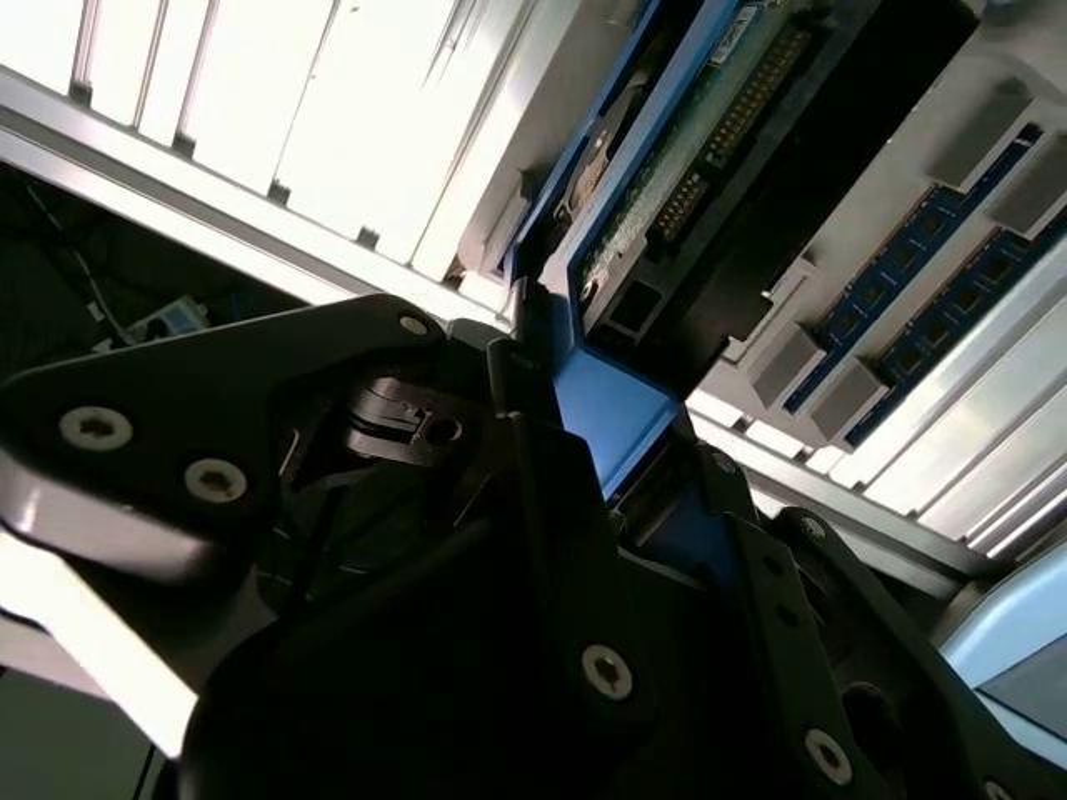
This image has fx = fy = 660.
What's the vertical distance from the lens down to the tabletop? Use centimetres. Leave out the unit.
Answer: 27.6
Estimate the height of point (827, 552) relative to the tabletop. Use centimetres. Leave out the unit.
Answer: 19.1
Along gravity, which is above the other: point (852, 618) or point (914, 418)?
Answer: point (852, 618)
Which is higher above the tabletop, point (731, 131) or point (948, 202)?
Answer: point (731, 131)
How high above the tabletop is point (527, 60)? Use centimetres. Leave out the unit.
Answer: 0.0
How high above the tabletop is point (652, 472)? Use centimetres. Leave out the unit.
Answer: 17.1
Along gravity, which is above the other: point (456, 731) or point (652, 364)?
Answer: point (456, 731)
